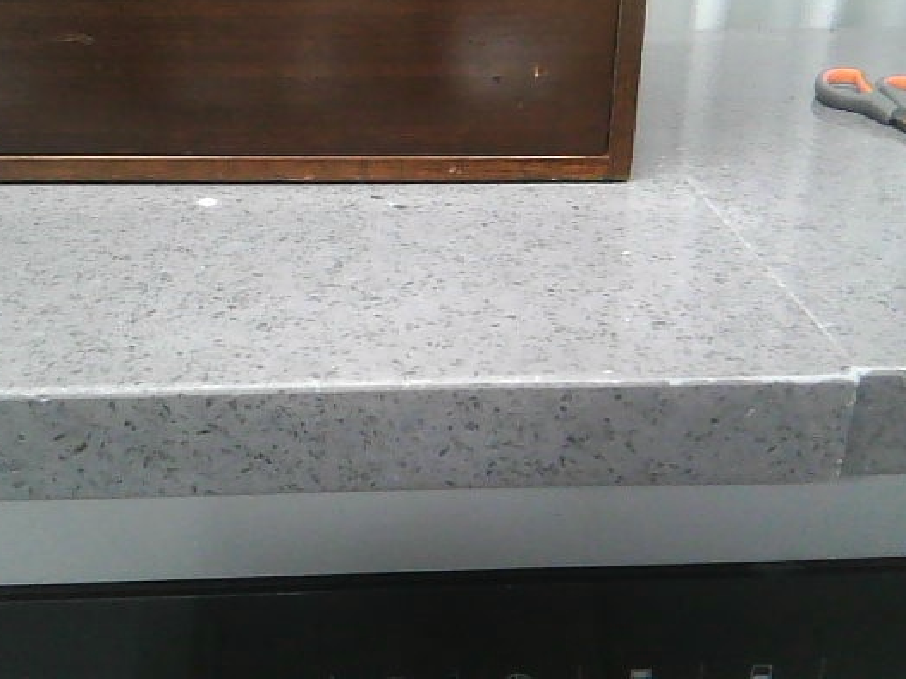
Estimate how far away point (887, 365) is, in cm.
26.5
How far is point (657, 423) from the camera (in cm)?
26.4
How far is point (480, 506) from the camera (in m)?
0.298
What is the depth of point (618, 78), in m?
0.399
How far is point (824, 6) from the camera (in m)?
0.863
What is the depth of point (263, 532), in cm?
29.7
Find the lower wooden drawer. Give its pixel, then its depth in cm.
(30, 48), 39.7 cm
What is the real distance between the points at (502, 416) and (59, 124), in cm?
27.9
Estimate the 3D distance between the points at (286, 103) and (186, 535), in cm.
20.4
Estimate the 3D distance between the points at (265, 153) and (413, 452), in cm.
20.1
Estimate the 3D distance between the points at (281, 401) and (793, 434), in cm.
16.0
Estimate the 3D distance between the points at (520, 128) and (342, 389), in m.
0.197
